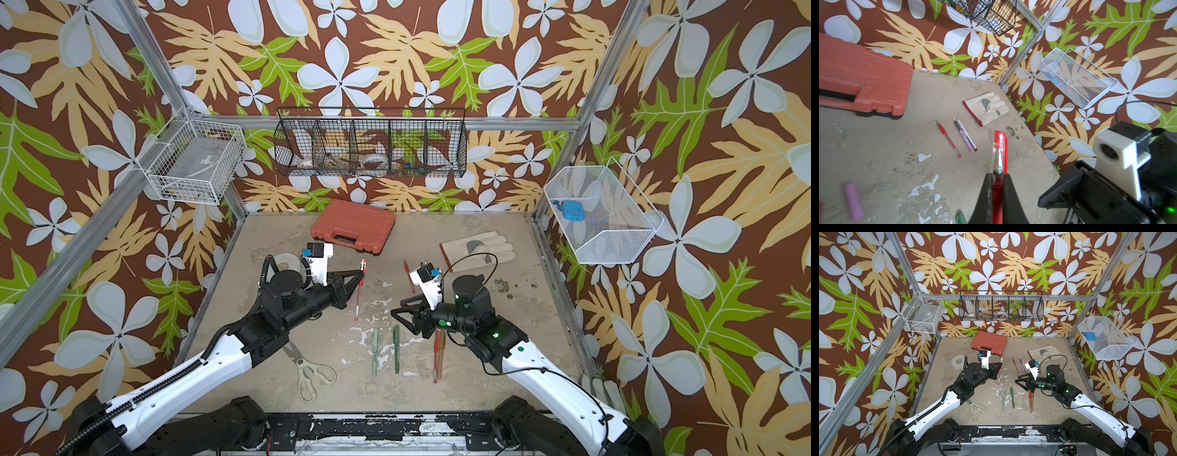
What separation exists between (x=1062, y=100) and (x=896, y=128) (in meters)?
0.693

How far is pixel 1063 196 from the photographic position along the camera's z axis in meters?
0.195

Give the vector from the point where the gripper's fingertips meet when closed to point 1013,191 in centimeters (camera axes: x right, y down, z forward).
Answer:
(1.0, -0.6, -1.9)

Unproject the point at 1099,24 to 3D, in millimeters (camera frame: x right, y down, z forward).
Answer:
(441, -347, 542)

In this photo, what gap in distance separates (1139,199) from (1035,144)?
0.512 metres

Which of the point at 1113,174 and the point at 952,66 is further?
the point at 952,66

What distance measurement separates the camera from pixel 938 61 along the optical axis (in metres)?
0.550

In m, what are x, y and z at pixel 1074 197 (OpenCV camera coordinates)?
(0.123, 0.128, 0.199)

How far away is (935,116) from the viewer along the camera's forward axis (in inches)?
16.42

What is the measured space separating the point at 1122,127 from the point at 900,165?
40.6 cm

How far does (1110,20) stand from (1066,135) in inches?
19.68

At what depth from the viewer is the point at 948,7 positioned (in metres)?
0.424

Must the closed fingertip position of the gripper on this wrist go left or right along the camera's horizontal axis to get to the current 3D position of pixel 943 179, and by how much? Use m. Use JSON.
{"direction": "left", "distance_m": 0.134}

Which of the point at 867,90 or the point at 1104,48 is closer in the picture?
the point at 867,90

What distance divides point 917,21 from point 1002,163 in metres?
0.515

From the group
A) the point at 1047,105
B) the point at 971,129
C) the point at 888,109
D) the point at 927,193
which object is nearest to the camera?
the point at 927,193

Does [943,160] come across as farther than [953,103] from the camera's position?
No

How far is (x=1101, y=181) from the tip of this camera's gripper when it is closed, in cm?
17.3

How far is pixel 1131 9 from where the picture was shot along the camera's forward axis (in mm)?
476

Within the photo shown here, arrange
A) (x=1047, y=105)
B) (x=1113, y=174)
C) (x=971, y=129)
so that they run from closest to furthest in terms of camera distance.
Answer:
(x=1113, y=174), (x=971, y=129), (x=1047, y=105)

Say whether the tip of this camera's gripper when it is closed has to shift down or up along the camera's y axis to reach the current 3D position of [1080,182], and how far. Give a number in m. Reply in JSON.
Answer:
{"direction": "down", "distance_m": 0.050}

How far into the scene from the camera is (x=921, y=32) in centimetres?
43.8

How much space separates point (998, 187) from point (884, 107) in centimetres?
34.6

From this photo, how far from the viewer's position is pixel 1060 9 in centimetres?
64.3

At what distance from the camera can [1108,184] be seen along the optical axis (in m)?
0.172

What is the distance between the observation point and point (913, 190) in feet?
0.892

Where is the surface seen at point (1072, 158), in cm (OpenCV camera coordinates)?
(38.4, 22.8, 63.8)
